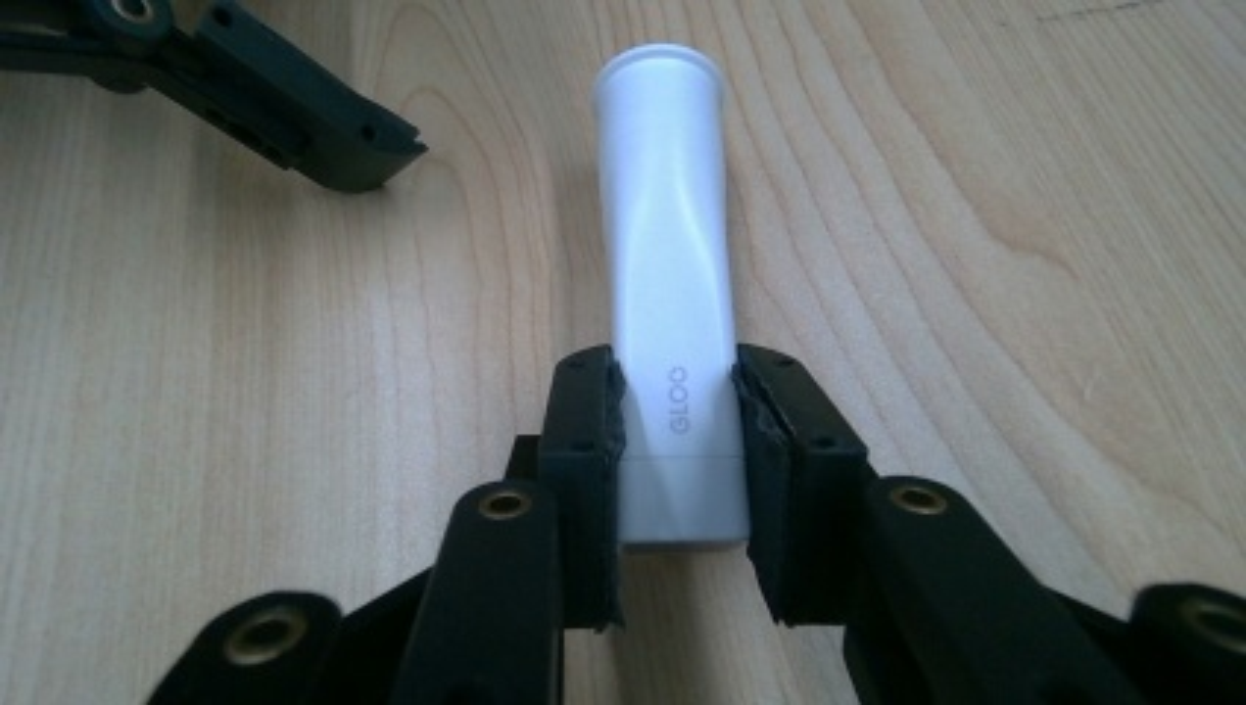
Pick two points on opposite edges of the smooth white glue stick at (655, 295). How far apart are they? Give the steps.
True span ≈ 1.6 cm
Endpoints: (611, 298), (729, 292)
Apparent span = √((729 − 611)² + (298 − 292)²) = 118 px
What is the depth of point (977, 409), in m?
0.12
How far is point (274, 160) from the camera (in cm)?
11.9
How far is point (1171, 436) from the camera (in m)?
0.12
